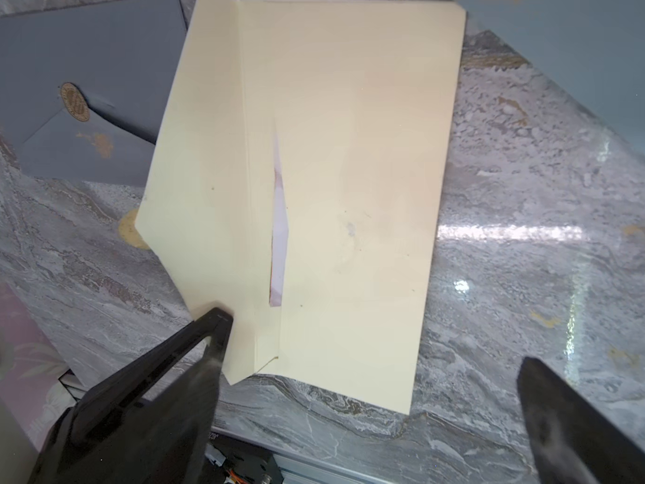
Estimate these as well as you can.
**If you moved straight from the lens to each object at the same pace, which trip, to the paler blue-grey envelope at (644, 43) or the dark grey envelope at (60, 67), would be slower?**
the dark grey envelope

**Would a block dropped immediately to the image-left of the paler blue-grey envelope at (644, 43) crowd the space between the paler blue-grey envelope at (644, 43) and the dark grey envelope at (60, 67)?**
yes

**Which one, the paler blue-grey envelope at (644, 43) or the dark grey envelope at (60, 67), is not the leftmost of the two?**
the paler blue-grey envelope

